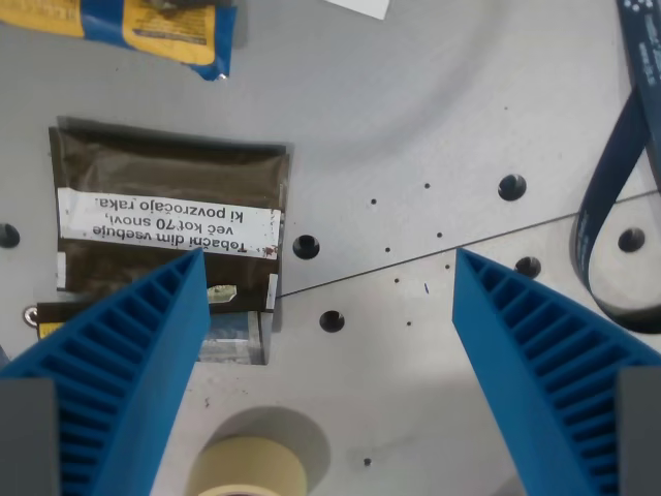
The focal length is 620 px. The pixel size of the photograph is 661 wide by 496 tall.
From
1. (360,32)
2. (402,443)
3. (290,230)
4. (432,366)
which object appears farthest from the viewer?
(402,443)

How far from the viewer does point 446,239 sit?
422mm

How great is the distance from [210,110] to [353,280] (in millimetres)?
148

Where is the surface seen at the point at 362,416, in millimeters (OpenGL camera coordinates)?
(22, -125, -483)

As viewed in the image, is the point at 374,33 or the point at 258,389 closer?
the point at 374,33

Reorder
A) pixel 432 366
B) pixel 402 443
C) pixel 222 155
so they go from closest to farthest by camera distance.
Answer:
pixel 222 155 → pixel 432 366 → pixel 402 443

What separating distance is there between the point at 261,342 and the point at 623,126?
0.27 m

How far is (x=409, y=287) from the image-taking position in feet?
1.43

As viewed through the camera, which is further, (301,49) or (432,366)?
(432,366)

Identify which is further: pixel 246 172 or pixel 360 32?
pixel 246 172

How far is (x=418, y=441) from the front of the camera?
493 mm

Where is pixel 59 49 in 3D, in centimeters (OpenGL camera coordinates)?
(-16.0, 12.0, -36.8)

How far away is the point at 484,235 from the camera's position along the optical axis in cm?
42.1

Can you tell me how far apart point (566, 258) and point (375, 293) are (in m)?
0.13

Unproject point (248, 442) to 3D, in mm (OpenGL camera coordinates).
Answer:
(-65, -144, -479)

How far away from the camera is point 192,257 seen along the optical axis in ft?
0.47

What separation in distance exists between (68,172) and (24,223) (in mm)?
53

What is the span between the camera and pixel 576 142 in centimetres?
39.6

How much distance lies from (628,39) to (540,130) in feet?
0.23

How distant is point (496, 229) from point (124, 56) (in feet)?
0.84

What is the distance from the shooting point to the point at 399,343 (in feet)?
1.50

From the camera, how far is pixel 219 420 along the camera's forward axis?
48.1 centimetres

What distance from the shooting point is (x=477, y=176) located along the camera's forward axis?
1.325 ft
